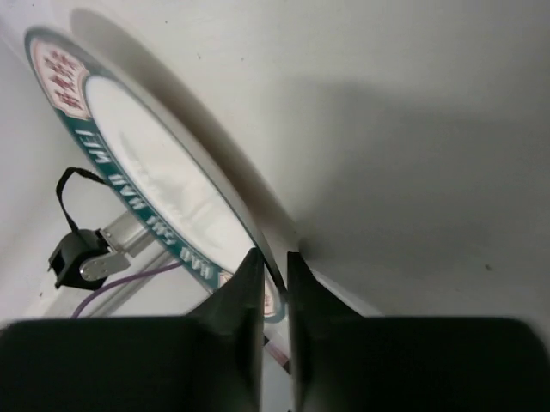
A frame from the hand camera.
(1) How far away from the viewer does pixel (203, 27) sit? Answer in centimeters. Answer in a sentence.
Solution: The camera depth at pixel (203, 27) is 7.3 cm.
(2) What depth would a depth sensor at the camera report for pixel (408, 51)? Answer in centimeters. Answer in a sentence.
Solution: The distance from the camera to pixel (408, 51) is 4.2 cm.
(3) how far is pixel (203, 27) from pixel (478, 297) in real life
Answer in centimeters. Answer in a sentence.
Solution: Measured in 3D, the distance from pixel (478, 297) to pixel (203, 27) is 8.3 cm.
